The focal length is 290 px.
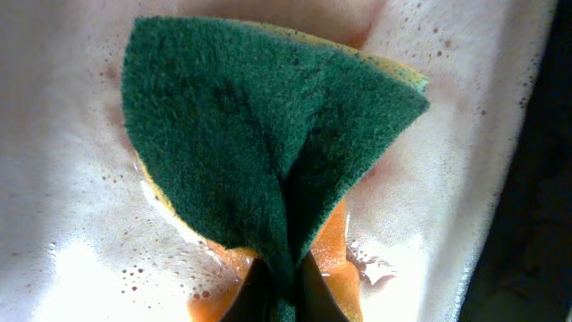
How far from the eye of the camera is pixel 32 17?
75 millimetres

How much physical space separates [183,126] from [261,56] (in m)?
0.031

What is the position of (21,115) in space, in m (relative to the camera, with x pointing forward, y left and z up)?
(0.078, 0.072, 0.012)

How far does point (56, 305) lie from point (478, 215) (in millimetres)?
156

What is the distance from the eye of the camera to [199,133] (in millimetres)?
87

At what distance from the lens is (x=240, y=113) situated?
89mm

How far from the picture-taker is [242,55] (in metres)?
0.083

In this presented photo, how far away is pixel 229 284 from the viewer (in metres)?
0.100

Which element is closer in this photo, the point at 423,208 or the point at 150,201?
the point at 150,201

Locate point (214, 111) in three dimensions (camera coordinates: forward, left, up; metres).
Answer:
(0.087, 0.022, 0.015)

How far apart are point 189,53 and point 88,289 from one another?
7.9 centimetres

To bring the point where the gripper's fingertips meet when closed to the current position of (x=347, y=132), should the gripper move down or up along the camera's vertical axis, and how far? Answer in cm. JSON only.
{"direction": "up", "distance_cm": 4.3}

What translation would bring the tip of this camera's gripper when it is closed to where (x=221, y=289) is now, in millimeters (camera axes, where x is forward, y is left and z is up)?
(4, 22, -10)

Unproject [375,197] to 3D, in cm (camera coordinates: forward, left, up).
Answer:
(10.9, -3.3, -1.3)

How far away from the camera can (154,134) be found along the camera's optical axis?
85 millimetres

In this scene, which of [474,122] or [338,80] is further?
[474,122]

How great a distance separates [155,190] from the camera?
0.292 ft

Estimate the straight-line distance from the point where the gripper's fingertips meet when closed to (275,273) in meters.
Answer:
0.021

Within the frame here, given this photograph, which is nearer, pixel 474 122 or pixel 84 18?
pixel 84 18

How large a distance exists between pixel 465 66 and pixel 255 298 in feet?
0.349

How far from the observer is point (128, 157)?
0.087 metres

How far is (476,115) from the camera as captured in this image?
0.111 metres

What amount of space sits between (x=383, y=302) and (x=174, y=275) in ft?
0.274

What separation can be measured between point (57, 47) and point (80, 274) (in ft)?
0.219

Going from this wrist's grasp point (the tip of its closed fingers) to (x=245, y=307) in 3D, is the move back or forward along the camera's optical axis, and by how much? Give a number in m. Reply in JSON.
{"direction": "back", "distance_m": 0.035}
